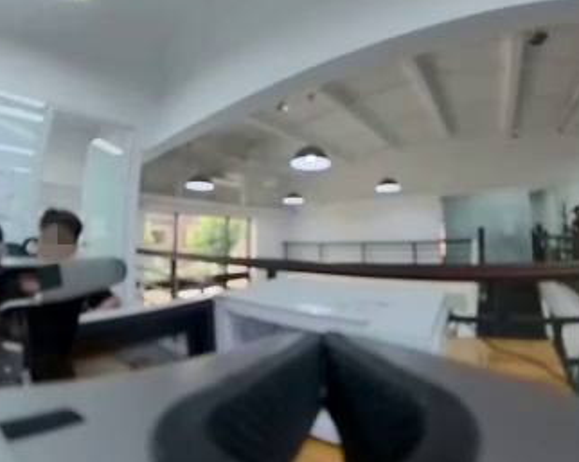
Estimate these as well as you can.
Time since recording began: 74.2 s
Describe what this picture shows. A wide-angle view from behind dark gripper fingers shows a bright indoor space with pale surfaces, hanging lamps, a railing, large windows and a dark-haired person on the left.
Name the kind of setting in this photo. A bright, office-like interior
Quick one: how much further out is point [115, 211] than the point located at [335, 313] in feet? Point [115, 211] is 8.1 feet farther back.
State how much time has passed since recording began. 74.2 s
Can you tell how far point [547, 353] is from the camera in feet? 1.8 feet from the camera.
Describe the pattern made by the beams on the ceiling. The pale ceiling has a row of spaced beams running across it.
